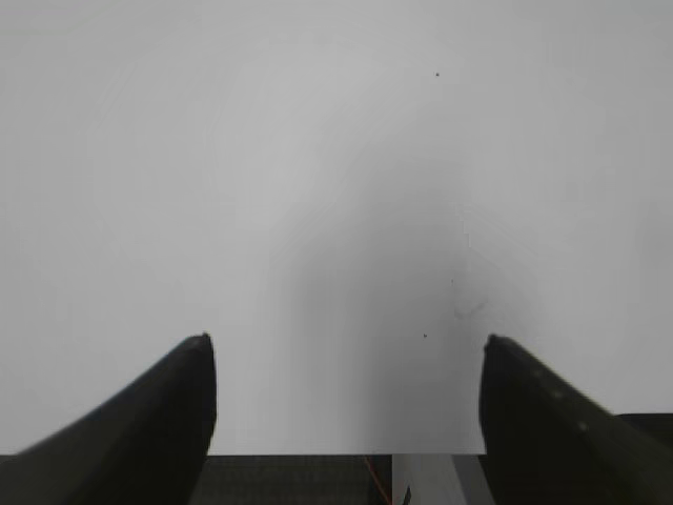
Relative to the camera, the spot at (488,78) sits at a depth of 27.7 cm.
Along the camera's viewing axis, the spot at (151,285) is 29.2 cm out.
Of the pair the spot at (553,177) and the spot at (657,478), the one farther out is the spot at (553,177).
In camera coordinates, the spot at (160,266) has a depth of 29.1 cm.
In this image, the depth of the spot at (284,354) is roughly 29.5 cm.
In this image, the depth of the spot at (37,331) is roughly 29.6 cm.
